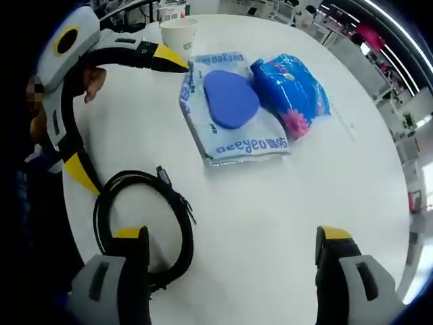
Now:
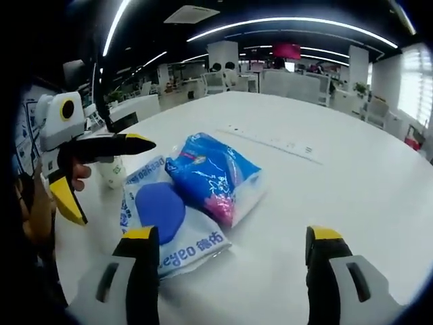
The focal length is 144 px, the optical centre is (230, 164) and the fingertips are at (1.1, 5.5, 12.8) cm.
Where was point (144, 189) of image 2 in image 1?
[216, 73]
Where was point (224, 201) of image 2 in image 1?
[301, 120]
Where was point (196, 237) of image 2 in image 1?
[266, 135]
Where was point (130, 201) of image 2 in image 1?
[197, 78]
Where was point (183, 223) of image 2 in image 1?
[254, 119]
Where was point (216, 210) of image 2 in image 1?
[291, 122]
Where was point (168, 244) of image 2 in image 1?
[235, 130]
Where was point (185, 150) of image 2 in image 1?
[277, 62]
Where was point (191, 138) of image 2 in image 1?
[285, 57]
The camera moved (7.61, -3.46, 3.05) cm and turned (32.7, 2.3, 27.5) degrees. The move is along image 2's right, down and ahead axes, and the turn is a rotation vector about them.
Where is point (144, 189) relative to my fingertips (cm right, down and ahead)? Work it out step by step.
Same point in image 1: (216, 73)
Lens distortion: too large to triangulate
Depth by eye ≈ 20.3 cm
Right of the camera ≈ -14.1 cm
Down from the camera ≈ 4.0 cm
Offset = (right, down, depth) - fingertips = (-14.1, 4.0, 20.3) - (1.1, 5.5, 12.8) = (-15.2, -1.5, 7.5) cm
Would closing now pinch that exact spot? no
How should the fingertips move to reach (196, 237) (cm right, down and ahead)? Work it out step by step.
Same point in image 1: (266, 135)
Lens distortion: significant, but it mostly cancels in the depth
With the camera's turn undone = (266, 135) rotated by (-32.7, -2.3, -27.5) degrees = (263, 204)
Disparity in x = 263 - 196 = 67 px
Pixels from centre = 263 - 230 = 33 px
Depth = (focal length * move right - pixels from centre * move ahead) / disparity = (144 * 7.61 - 33 * 3.05) / 67 = (1095.84 - 100.65) / 67 = 995.19 / 67 = 14.9 cm
Right of the camera ≈ -3.9 cm
Down from the camera ≈ 8.4 cm
Offset = (right, down, depth) - fingertips = (-3.9, 8.4, 14.9) - (1.1, 5.5, 12.8) = (-5.0, 2.9, 2.1) cm
Would closing now pinch that exact spot? no
